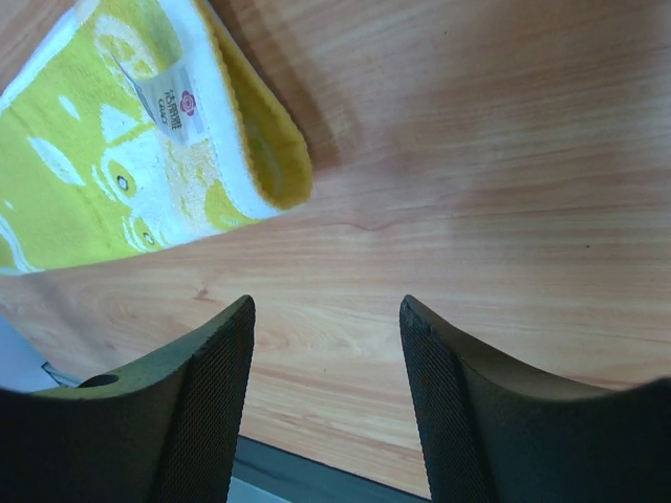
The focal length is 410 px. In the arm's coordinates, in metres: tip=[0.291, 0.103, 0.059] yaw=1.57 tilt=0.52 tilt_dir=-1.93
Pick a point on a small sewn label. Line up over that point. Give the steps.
Small sewn label: at (166, 96)
Where the gripper would land: (374, 241)
Gap right in the picture: about -0.086 m
Gap up in the picture: about 0.055 m
Picture right, in the arm's axes = (cos(yaw), sin(yaw)) = (cos(1.57), sin(1.57)) = (0.001, 1.000)
Picture up, in the arm's axes = (-sin(yaw), cos(yaw)) = (-1.000, 0.001)
Move = gap right * picture right + gap up * picture up = -0.086 * (0.001, 1.000) + 0.055 * (-1.000, 0.001) = (-0.055, -0.086) m
New position = tip + move = (0.291, 0.103) + (-0.055, -0.086) = (0.236, 0.017) m
Distance to move = sqrt((-0.055)^2 + (-0.086)^2) = 0.102 m
Lined up before moving (within 0.02 m)? 0.102 >= 0.02, so no
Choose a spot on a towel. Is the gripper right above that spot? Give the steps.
Towel: at (148, 140)
Where the gripper would land: (374, 241)
Gap right in the picture: about -0.121 m
Gap up in the picture: about 0.024 m
Picture right, in the arm's axes = (cos(yaw), sin(yaw)) = (cos(1.57), sin(1.57)) = (0.001, 1.000)
Picture up, in the arm's axes = (-sin(yaw), cos(yaw)) = (-1.000, 0.001)
Move = gap right * picture right + gap up * picture up = -0.121 * (0.001, 1.000) + 0.024 * (-1.000, 0.001) = (-0.024, -0.121) m
New position = tip + move = (0.291, 0.103) + (-0.024, -0.121) = (0.267, -0.018) m
Distance to move = sqrt((-0.024)^2 + (-0.121)^2) = 0.123 m
Lined up (within 0.02 m)? 0.123 >= 0.02, so no
